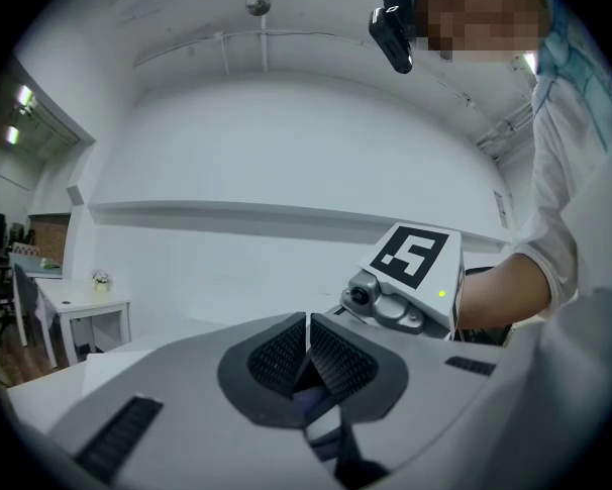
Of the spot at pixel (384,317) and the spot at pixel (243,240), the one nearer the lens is the spot at pixel (384,317).
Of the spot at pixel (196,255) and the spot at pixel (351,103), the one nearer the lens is the spot at pixel (196,255).
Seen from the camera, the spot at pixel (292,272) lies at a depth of 94.2 cm.
